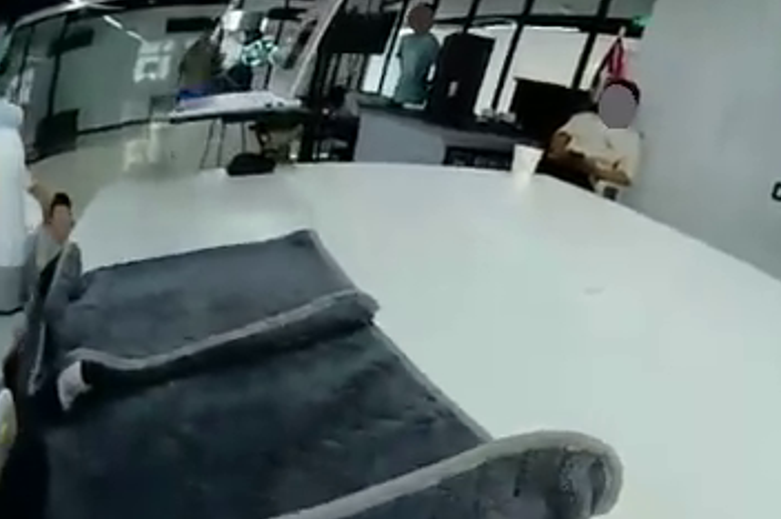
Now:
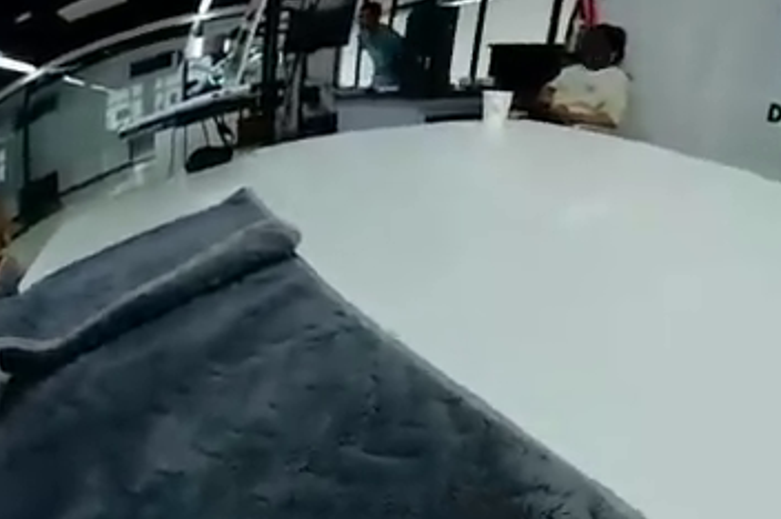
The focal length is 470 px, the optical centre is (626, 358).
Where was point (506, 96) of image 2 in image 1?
[536, 153]
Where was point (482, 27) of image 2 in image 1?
[511, 58]
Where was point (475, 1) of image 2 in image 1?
[509, 29]
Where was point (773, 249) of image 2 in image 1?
[760, 363]
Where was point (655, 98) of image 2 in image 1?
[667, 161]
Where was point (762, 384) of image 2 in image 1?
[739, 492]
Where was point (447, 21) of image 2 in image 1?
[482, 51]
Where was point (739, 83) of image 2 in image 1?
[750, 157]
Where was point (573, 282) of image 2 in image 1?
[605, 390]
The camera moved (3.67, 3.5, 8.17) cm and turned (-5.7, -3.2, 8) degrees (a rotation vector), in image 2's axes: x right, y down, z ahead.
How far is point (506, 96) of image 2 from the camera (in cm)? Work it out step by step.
Same point in image 1: (536, 153)
Lens distortion: too large to triangulate
Depth ~ 95.3 cm
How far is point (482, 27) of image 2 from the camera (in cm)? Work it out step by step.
Same point in image 1: (511, 58)
Lens distortion: too large to triangulate
Depth ~ 370.3 cm
